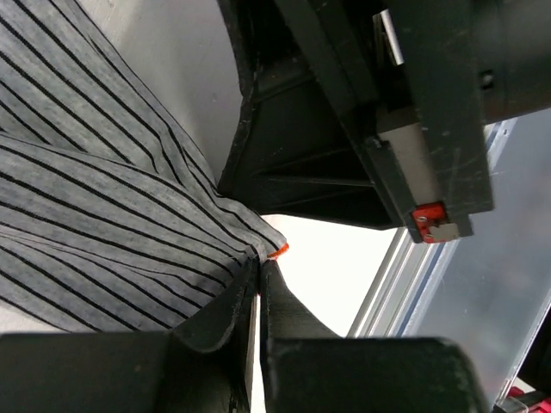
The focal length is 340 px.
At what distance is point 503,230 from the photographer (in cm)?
36.8

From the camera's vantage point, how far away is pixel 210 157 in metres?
0.144

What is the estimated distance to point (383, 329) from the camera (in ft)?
0.899

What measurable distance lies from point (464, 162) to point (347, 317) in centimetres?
19.6

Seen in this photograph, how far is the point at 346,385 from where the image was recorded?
0.031 m

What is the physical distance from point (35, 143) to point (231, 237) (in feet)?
0.258

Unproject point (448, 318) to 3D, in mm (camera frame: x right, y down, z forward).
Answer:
(175, 115, 349)

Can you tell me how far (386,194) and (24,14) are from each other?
115 millimetres

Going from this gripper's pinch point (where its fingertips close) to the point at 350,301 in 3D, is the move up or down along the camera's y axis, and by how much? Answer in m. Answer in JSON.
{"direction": "down", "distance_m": 0.042}

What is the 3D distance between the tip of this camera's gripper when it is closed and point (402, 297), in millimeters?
177

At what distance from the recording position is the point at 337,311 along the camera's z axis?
236 millimetres

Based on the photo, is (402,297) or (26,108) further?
(402,297)

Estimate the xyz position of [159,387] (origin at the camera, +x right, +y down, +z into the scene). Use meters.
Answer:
(-0.011, 0.016, 0.030)

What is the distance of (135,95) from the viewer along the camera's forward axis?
11.7cm

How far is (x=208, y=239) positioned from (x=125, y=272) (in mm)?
35

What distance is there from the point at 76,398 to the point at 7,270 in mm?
111

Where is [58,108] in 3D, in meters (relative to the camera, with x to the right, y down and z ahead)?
(-0.071, -0.032, 0.106)

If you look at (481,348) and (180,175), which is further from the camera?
(481,348)

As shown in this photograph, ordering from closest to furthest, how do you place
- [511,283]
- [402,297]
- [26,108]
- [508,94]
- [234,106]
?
[508,94] < [26,108] < [234,106] < [402,297] < [511,283]

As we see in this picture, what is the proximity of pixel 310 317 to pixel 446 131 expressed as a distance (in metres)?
0.053

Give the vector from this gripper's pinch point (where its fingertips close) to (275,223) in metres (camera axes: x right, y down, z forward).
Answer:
(0.005, -0.017, 0.029)

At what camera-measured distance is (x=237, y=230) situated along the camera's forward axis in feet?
0.492

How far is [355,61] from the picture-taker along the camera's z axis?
0.062 m

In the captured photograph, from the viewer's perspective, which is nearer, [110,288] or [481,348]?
[110,288]

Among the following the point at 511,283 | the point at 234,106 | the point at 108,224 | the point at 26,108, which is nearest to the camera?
the point at 26,108

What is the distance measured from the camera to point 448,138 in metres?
0.067

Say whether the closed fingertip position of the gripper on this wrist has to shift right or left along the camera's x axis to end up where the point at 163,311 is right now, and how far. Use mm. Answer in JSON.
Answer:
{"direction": "left", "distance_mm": 43}
